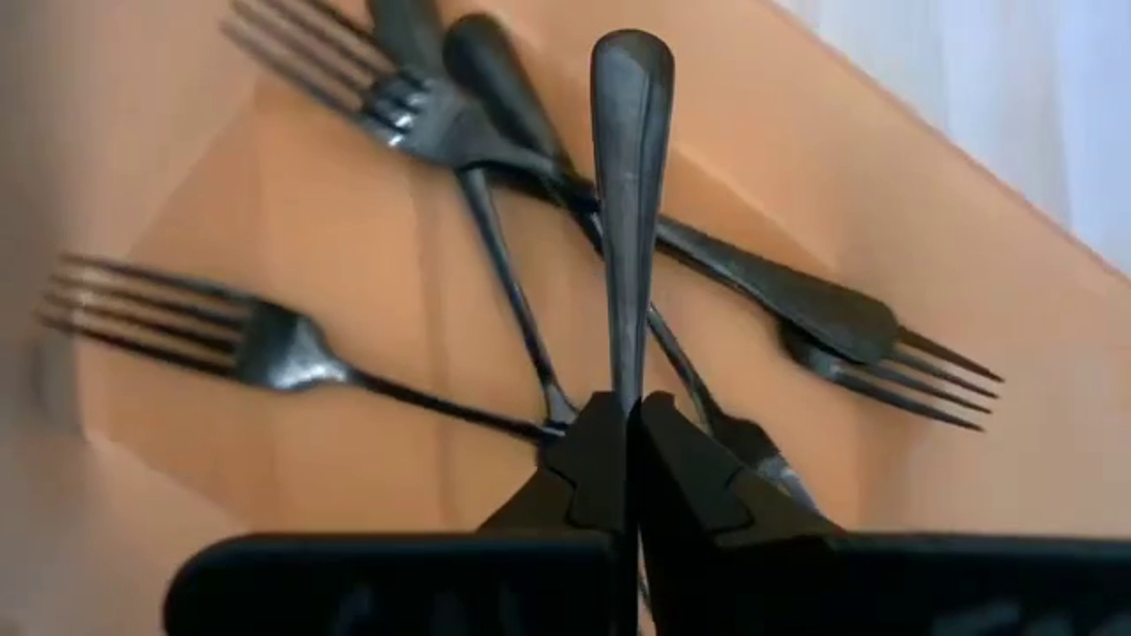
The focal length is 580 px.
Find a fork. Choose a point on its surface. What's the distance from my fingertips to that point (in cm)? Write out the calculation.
Where the fingertips would meet: pixel (627, 419), depth ~ 10.9 cm
Fork: pixel (198, 325), depth ~ 16.6 cm
Ahead = object depth - fingertip depth = 16.6 - 10.9 = 5.7 cm
Right of the fingertips ~ -11.9 cm
Down from the fingertips ~ -1.7 cm
Straight-line distance = sqrt(ahead**2 + right**2 + down**2) = sqrt(5.7**2 + (-11.9)**2 + (-1.7)**2) = 13.3 cm
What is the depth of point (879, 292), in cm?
19.1
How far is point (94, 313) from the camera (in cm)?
16.5
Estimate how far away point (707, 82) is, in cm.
18.6
